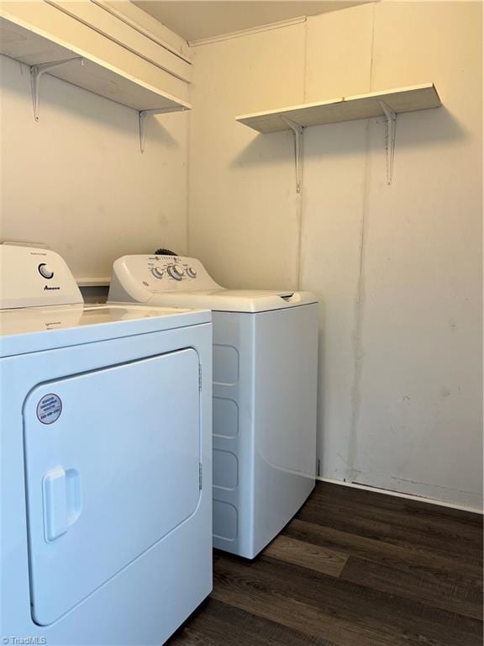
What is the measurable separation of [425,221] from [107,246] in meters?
1.42

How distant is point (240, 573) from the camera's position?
5.58 feet

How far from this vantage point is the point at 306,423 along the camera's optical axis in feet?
7.06

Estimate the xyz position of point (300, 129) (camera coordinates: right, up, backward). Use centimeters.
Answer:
(29, 94, -235)

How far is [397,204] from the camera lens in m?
2.18

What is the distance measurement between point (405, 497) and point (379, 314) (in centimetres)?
87

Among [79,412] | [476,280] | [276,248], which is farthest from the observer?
[276,248]

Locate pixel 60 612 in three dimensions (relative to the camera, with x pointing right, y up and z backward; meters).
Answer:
(-0.37, -0.60, -0.99)

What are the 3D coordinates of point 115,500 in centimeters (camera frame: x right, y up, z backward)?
(-29, -41, -111)

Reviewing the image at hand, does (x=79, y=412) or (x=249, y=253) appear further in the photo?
(x=249, y=253)

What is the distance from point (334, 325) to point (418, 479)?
2.68 ft

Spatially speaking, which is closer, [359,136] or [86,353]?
[86,353]

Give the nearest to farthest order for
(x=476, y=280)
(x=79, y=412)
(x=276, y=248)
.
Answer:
(x=79, y=412) → (x=476, y=280) → (x=276, y=248)

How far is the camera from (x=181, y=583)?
1.38 metres

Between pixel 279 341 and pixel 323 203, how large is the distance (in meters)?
0.86

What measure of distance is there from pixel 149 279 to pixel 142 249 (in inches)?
16.7

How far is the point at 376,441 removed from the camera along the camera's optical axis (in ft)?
7.55

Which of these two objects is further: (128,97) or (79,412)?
(128,97)

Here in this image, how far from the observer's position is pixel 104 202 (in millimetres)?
2109

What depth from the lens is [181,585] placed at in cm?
138

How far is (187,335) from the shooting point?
134 cm

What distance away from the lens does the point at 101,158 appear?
2.08 metres

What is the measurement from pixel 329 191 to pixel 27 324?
1.69m
